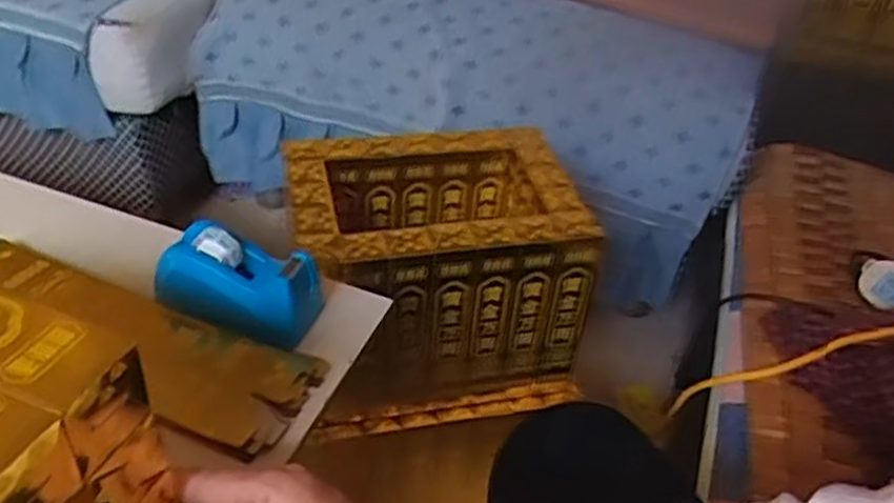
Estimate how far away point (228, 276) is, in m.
0.534
